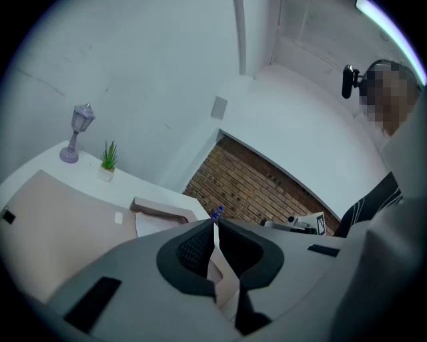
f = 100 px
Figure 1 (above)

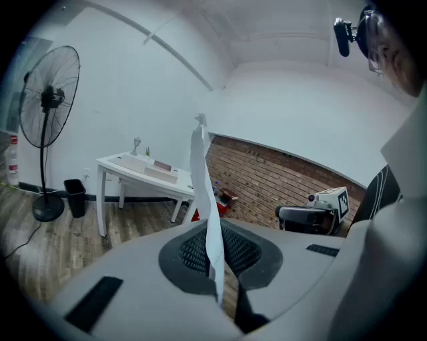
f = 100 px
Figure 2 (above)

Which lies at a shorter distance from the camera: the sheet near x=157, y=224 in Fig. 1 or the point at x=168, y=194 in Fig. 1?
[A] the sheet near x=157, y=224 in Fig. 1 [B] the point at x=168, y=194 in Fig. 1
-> [A] the sheet near x=157, y=224 in Fig. 1
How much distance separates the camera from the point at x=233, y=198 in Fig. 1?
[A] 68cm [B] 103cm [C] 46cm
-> [B] 103cm
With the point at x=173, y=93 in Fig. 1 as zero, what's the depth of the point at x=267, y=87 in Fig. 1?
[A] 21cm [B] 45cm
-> [B] 45cm
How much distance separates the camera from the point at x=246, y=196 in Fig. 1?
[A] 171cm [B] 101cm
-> [B] 101cm
